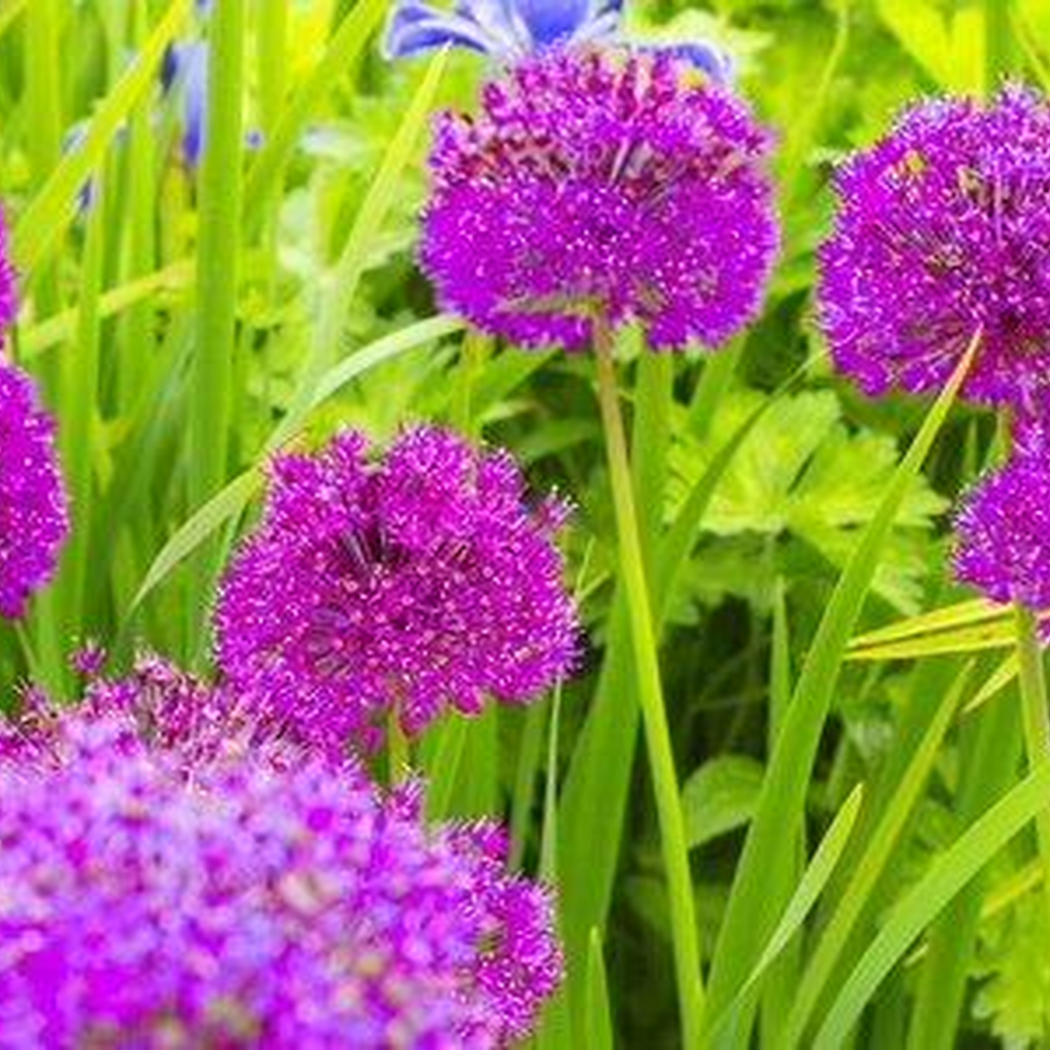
Prompt: Is the green grass blade near (x=803, y=733) nearer than 30 in to the camera or not?
Response: Nope.

Prompt: How far back from the lens is point (x=582, y=855)? A rough figure will do. Reply in plain English.
Response: Roughly 44 in.

Prompt: Can you estimate how far point (x=582, y=855) is from the green grass blade near (x=803, y=733)? A rough figure will do. Reply in plain English.
Response: Just about 7 in.

Prompt: Give me the range from the camera to point (x=820, y=460). A rough figure will do. Reply in plain English.
Response: Maybe 51 in.

Prompt: What depth would a depth sensor at the camera report for point (x=278, y=624)? A rough figure will do. Reply in plain English.
Response: I'd estimate 35 in.

Prompt: Would you say point (x=876, y=278) lies more than 90 in from where the camera is?
Response: Nope.

Prompt: Kindly provide the distance between point (x=278, y=624) and point (x=876, y=278). A rough figure will do. Reply in plain English.
Response: Close to 7 in.

